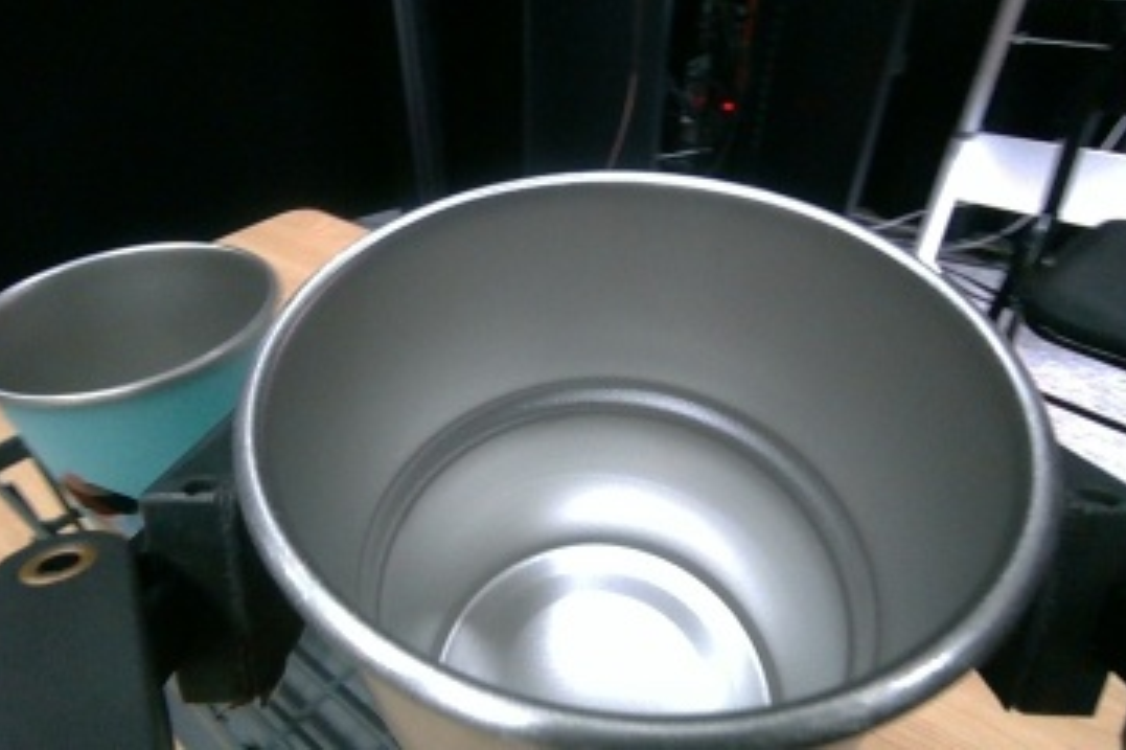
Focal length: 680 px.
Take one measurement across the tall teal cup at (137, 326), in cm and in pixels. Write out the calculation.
Actual size: about 8.2 cm
Opposite edges: (22, 437), (221, 246)
Size in pixels = sqrt((221 - 22)^2 + (437 - 246)^2) = 276 px
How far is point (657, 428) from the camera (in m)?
0.124
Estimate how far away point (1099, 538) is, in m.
0.065
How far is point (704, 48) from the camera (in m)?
1.850
